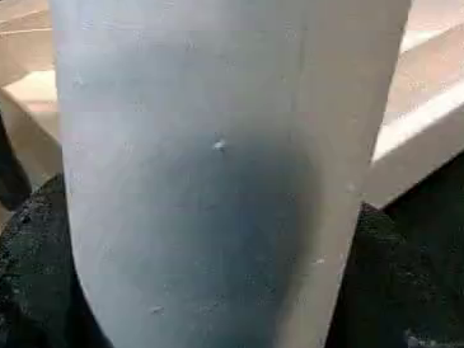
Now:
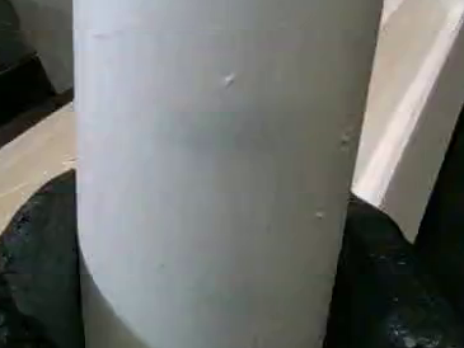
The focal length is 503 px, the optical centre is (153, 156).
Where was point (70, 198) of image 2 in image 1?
on the gripper
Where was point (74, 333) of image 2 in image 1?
on the gripper
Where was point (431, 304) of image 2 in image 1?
on the gripper
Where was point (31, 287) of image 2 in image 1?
on the gripper
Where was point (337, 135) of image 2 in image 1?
on the gripper
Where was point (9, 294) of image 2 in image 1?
on the gripper
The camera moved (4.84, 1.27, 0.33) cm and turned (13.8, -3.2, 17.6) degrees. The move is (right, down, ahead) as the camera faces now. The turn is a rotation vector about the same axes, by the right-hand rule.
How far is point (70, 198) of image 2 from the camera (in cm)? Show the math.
Same point in image 1: it moves with the camera, so can't triangulate
Estimated depth: about 8.4 cm
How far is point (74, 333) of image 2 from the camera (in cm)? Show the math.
Same point in image 1: it moves with the camera, so can't triangulate
Estimated depth: about 7.1 cm
